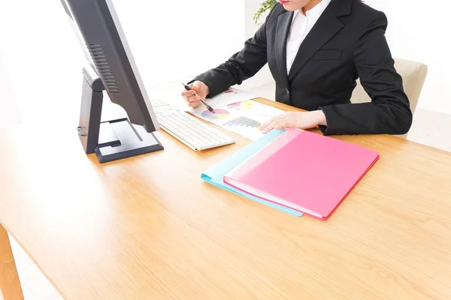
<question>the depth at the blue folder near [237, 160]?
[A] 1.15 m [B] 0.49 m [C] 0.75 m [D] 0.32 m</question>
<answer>[A] 1.15 m</answer>
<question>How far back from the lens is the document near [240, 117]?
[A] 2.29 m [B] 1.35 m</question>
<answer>[B] 1.35 m</answer>
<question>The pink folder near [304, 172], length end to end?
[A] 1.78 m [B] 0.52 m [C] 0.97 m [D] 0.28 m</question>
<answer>[D] 0.28 m</answer>
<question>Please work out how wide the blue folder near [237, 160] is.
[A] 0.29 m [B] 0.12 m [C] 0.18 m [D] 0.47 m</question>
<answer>[C] 0.18 m</answer>
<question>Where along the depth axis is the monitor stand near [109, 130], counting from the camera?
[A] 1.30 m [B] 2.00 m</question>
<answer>[A] 1.30 m</answer>
